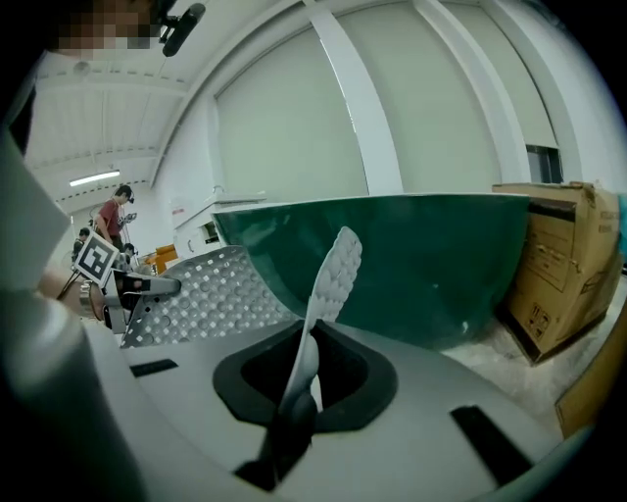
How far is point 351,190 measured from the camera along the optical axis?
40.23 inches

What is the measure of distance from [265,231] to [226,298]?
174 millimetres

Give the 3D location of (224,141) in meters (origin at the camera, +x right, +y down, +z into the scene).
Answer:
(-1.084, -1.279, 1.391)

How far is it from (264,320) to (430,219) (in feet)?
1.23

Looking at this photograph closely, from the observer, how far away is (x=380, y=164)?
776 millimetres

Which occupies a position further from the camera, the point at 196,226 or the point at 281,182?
the point at 281,182

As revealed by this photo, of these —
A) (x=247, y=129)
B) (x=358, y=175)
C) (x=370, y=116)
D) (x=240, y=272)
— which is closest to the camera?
(x=240, y=272)

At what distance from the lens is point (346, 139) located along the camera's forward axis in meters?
0.92

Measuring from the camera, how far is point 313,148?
40.74 inches

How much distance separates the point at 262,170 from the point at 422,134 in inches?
53.33

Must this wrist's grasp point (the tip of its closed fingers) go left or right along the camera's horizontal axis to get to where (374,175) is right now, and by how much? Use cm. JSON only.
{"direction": "right", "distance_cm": 37.1}

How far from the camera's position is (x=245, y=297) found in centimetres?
27.8

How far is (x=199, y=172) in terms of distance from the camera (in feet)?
4.99

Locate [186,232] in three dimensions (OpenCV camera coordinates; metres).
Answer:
(-1.163, -0.136, 1.092)

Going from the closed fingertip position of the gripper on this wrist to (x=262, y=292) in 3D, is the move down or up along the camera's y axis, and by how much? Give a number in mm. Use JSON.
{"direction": "down", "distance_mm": 46}

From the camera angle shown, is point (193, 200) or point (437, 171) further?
point (193, 200)

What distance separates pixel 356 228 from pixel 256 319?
26.6 centimetres

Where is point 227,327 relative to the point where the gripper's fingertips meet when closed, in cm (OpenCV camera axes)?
(-16.3, 10.3, 13.7)

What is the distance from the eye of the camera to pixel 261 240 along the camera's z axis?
36.3cm

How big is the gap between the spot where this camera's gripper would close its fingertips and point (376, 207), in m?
0.23

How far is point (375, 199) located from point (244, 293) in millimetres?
316

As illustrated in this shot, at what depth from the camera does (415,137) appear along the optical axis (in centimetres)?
73.0

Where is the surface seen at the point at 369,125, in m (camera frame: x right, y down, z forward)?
(0.335, -0.743, 0.721)

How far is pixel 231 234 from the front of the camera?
403mm

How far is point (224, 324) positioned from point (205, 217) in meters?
0.94

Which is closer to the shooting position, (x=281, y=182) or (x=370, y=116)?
(x=370, y=116)

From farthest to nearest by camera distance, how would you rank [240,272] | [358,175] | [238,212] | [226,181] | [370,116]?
[226,181], [358,175], [370,116], [238,212], [240,272]
